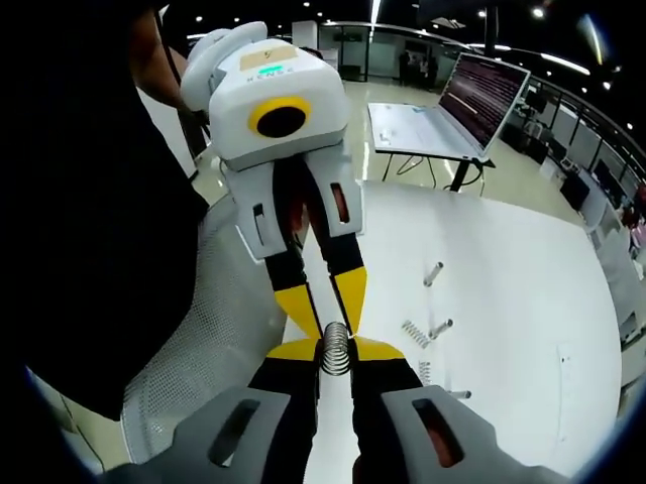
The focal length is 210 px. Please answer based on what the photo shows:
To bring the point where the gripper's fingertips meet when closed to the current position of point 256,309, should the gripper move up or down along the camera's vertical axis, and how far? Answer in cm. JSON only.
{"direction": "down", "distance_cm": 2.7}

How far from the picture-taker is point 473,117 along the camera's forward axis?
0.36m

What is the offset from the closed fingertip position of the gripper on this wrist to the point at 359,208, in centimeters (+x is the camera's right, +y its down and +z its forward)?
(1.4, -8.6, 0.8)

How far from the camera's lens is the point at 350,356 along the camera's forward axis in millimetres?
101

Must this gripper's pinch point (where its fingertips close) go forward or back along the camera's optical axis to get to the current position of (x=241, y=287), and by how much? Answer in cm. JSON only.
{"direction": "forward", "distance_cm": 13.5}

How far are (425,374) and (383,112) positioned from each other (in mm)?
628

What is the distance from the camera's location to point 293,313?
13.0 centimetres

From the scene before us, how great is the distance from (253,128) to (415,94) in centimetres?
580.5

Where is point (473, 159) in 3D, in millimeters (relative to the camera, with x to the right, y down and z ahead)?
(299, -182, 350)

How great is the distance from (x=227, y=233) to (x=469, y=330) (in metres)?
0.39

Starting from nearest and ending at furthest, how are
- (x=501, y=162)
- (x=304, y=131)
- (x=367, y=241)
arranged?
(x=304, y=131)
(x=367, y=241)
(x=501, y=162)

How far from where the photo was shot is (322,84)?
0.07m

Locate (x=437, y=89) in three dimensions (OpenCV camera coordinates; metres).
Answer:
(2.669, -3.963, 3.799)

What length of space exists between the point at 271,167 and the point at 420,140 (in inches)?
15.62

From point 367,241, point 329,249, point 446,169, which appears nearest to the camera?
point 329,249

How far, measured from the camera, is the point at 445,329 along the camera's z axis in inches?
9.63

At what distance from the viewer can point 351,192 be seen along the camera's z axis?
132mm

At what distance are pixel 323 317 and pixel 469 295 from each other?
0.859 ft

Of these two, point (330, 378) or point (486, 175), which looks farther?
point (486, 175)

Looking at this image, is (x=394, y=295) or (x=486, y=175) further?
(x=486, y=175)

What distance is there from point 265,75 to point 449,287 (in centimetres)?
38.7

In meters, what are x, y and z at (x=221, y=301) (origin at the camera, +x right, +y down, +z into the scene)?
(-0.132, 0.067, 0.226)

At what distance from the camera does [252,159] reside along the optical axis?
109mm

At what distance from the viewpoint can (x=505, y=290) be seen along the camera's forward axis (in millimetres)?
318

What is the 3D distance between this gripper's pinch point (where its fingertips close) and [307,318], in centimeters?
2.6

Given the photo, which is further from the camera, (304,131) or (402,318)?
(402,318)

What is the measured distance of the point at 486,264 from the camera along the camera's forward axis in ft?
1.18
